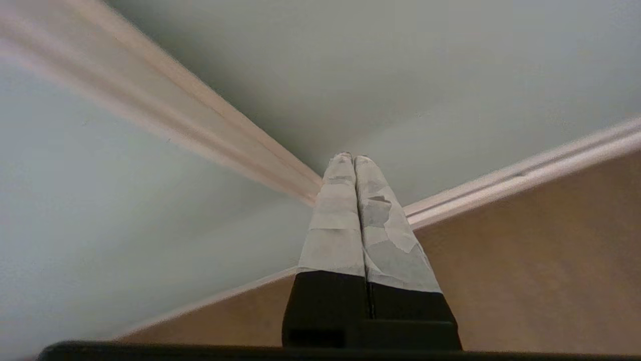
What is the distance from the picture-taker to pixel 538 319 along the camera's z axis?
0.708 meters

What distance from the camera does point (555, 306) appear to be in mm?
706

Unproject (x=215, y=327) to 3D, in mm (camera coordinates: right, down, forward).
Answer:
(-296, 404, 892)

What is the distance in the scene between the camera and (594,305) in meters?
0.689

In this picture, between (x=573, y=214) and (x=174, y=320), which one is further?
(x=174, y=320)

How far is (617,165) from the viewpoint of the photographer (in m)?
0.753

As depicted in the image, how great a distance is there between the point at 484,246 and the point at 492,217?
0.244 ft

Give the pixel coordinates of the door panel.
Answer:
[451,65]

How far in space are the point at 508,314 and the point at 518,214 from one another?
0.232 metres

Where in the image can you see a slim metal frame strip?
(201, 120)

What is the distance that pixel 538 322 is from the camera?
0.706 metres

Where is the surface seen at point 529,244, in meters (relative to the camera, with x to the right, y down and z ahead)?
(0.484, 0.148, 0.750)

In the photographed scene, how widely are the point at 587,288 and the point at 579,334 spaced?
3.93 inches

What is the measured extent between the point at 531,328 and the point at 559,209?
281 mm

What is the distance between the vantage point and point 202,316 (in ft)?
2.985

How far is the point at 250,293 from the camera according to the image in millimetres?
890

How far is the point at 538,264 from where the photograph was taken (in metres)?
0.735
